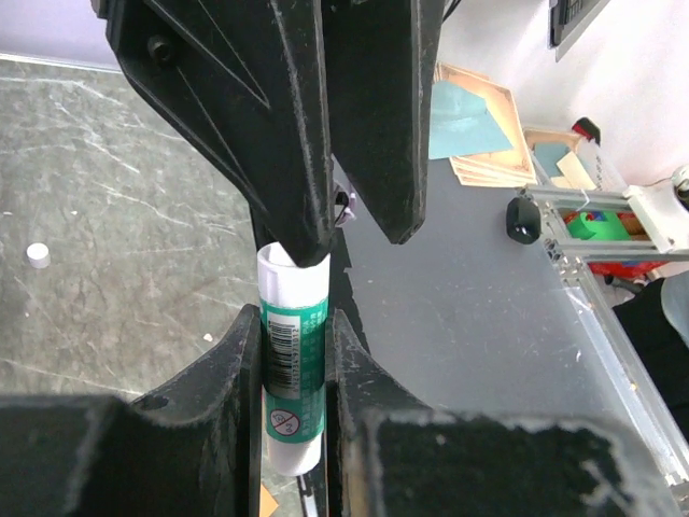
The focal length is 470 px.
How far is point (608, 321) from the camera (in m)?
0.753
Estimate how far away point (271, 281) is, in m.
0.120
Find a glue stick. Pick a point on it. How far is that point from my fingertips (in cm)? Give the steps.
Where the fingertips would meet: at (300, 316), depth: about 14.9 cm
Glue stick: at (293, 288), depth: about 11.9 cm
Ahead = object depth - fingertip depth = 11.9 - 14.9 = -3.0 cm
Right of the fingertips: about -0.1 cm
Down from the fingertips: about -1.1 cm
Total distance = sqrt(ahead^2 + right^2 + down^2) = sqrt((-3.0)^2 + (-0.1)^2 + (-1.1)^2) = 3.2 cm
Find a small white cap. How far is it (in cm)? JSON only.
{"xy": [37, 252], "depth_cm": 48.6}
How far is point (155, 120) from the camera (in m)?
0.661
